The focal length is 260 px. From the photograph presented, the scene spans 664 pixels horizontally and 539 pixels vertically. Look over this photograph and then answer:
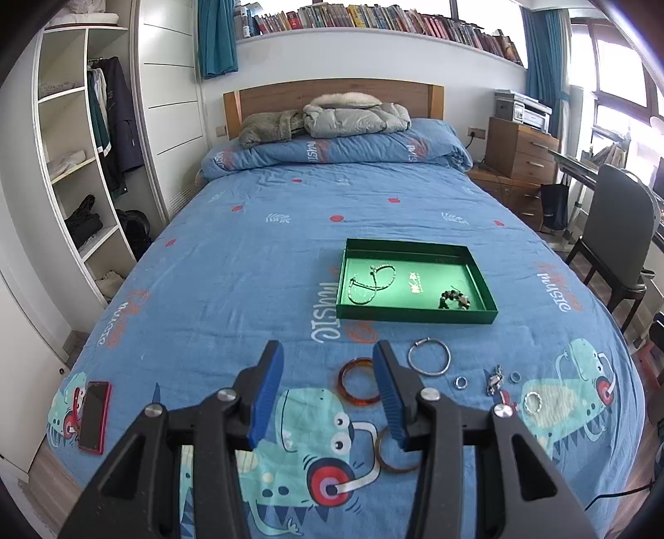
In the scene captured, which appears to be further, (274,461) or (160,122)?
(160,122)

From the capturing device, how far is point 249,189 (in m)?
1.024

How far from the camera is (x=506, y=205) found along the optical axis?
4.954 feet

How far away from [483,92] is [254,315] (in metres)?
2.214

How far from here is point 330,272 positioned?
1.793 ft

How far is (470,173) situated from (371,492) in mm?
1776

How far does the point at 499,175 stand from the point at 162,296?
205.3cm

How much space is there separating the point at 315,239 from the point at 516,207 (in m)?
1.760

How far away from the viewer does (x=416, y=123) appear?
4.290ft

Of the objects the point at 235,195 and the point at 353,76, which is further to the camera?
the point at 353,76

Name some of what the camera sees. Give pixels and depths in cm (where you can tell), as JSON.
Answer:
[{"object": "green tray", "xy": [415, 317], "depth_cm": 41.9}, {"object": "silver bead necklace", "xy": [372, 282]}, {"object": "silver bangle", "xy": [428, 362]}, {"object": "wardrobe", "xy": [83, 187]}, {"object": "red phone", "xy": [94, 415]}, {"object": "dark bead bracelet", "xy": [453, 299]}]

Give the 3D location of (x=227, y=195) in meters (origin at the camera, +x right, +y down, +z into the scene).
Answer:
(-0.435, -0.358, 0.989)

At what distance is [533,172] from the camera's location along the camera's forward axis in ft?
4.365

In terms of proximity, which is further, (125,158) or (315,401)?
(125,158)

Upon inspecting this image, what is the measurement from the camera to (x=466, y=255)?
1.785ft

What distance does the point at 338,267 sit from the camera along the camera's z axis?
55.7cm

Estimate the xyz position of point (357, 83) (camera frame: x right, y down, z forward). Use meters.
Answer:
(0.192, -1.334, 1.350)

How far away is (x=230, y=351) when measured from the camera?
40.1 cm
